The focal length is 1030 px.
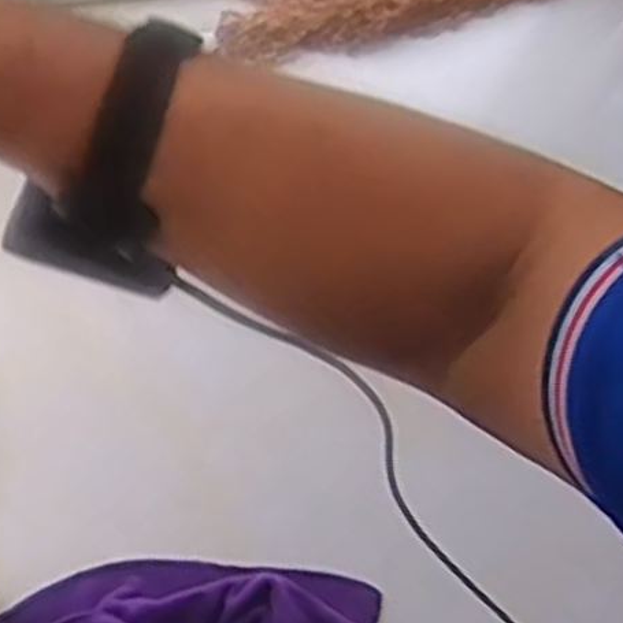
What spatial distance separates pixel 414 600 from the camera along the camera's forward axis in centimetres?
81.1

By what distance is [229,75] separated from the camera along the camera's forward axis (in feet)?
1.148

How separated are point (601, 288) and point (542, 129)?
0.778 meters

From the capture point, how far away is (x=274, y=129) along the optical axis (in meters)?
0.350

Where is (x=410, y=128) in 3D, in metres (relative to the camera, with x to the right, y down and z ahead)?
(0.033, -0.062, 0.361)

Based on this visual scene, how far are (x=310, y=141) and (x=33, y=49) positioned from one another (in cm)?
9.8

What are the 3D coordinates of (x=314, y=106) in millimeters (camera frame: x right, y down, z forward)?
(0, -69, 351)

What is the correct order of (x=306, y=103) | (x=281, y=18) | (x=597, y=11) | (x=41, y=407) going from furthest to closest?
(x=597, y=11)
(x=281, y=18)
(x=41, y=407)
(x=306, y=103)

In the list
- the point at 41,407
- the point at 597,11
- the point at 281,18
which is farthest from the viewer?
the point at 597,11

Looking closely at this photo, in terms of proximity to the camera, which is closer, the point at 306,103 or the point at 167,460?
the point at 306,103

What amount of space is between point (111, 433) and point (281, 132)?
513 millimetres

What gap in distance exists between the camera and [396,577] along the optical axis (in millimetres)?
815

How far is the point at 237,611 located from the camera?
2.570ft

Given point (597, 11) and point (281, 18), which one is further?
point (597, 11)

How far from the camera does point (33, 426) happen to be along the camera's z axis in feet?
2.629

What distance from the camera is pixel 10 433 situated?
79.7 cm

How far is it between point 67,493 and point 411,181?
537 mm

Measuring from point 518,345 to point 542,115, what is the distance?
2.444 feet

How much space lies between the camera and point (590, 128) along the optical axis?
43.09 inches

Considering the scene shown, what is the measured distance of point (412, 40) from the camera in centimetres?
98.9

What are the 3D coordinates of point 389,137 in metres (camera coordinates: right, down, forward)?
(0.025, -0.058, 0.356)

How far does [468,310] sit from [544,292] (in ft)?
0.083
